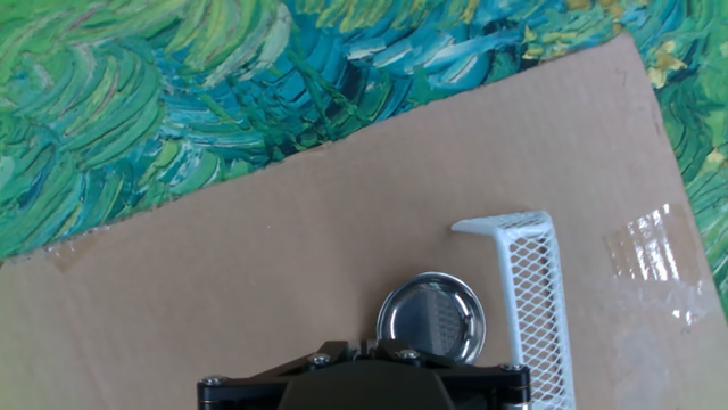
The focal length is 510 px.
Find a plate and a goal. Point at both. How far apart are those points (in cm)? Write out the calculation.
Plate: at (431, 321), depth ~ 28.9 cm
Goal: at (527, 298), depth ~ 30.0 cm
Offset across the image ~ 5.8 cm
Depth offset = 30.0 - 28.9 = 1.1 cm
Distance = sqrt(offset across the image**2 + depth offset**2) = sqrt(5.8**2 + 1.1**2) = 5.9 cm
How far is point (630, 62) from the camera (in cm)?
31.5
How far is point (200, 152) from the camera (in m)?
0.273
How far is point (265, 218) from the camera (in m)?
0.276
